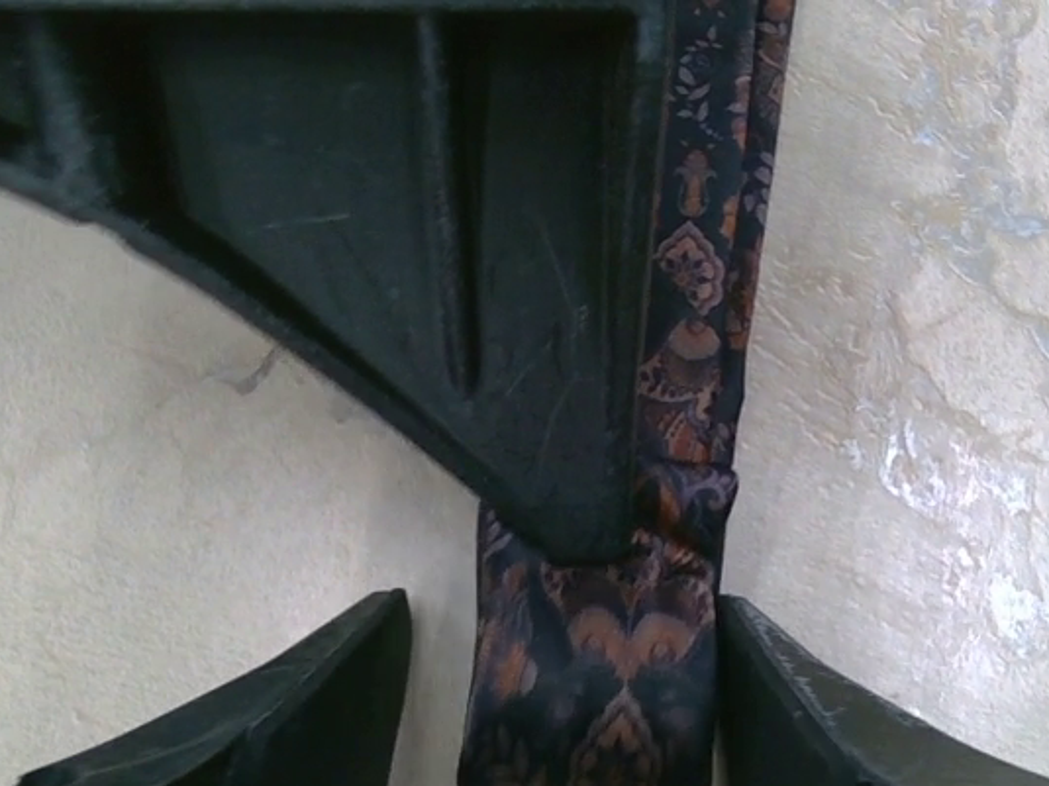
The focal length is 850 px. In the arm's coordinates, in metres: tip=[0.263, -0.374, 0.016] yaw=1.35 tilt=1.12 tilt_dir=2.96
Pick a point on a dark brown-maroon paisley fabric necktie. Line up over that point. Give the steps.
Dark brown-maroon paisley fabric necktie: pixel (593, 690)
Going straight down, the gripper lands at: (558, 613)
Gap right in the image ≈ 0.007 m
Gap up in the image ≈ -0.014 m
Image right, in the arm's axes = (cos(yaw), sin(yaw)) = (cos(1.35), sin(1.35)) = (0.219, 0.976)
Image up, in the arm's axes = (-sin(yaw), cos(yaw)) = (-0.976, 0.219)
Move = gap right * image right + gap up * image up = 0.007 * (0.219, 0.976) + (-0.014) * (-0.976, 0.219) = (0.015, 0.004) m
New position = tip + move = (0.263, -0.374) + (0.015, 0.004) = (0.278, -0.370) m
Length of the move = sqrt(0.015^2 + 0.004^2) = 0.016 m
Lined up before the move (within 0.02 m)? 0.016 < 0.02, so yes
